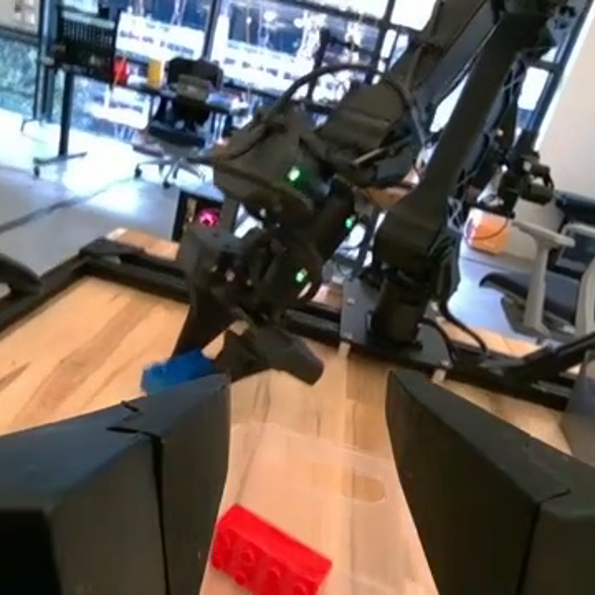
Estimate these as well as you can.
Hey, if someone wanted to slide the blue block at column 189, row 366 so it lines up with the gripper, would they push it right or left in the photo?
Answer:
right
To increase the distance from the red block at column 273, row 564, which vertical direction in the image should the gripper take?
Answer:
up
camera frame: the location of the red block at column 273, row 564 relative to the blue block at column 189, row 366, as left/right, up/down, forward/back distances?
Answer:
right: 67 mm, down: 85 mm and back: 173 mm
